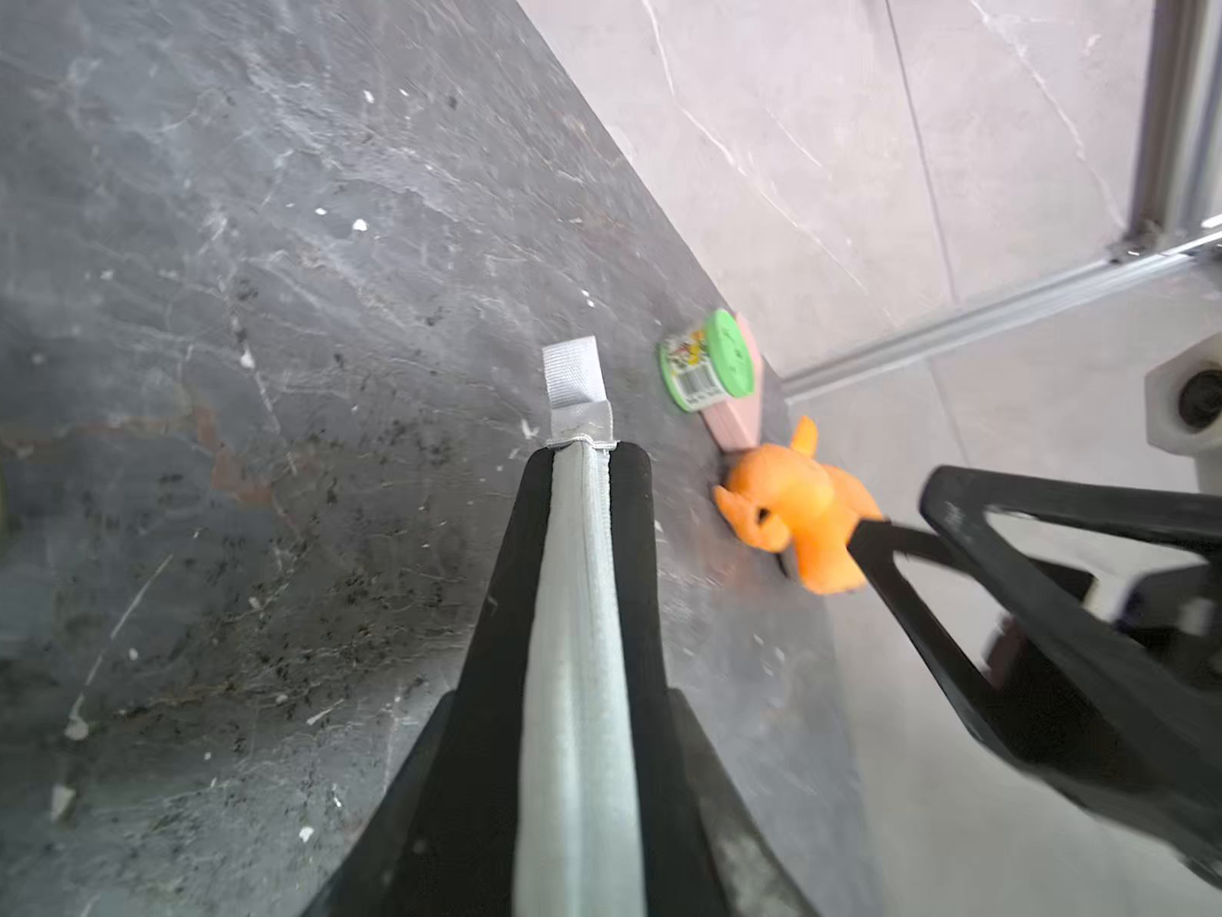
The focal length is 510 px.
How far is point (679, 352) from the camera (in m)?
0.407
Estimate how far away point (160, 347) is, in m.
0.142
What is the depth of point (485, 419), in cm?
23.7
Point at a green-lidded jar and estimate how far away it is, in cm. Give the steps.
Pixel: (704, 358)
Edge pixels: (692, 329), (720, 400)
Span in the image = sqrt((720 - 692)^2 + (400 - 329)^2) = 76 px
Real span ≈ 5.7 cm
Distance = focal length * real span / span in the image = 510 * 5.7 / 76 = 38.2 cm
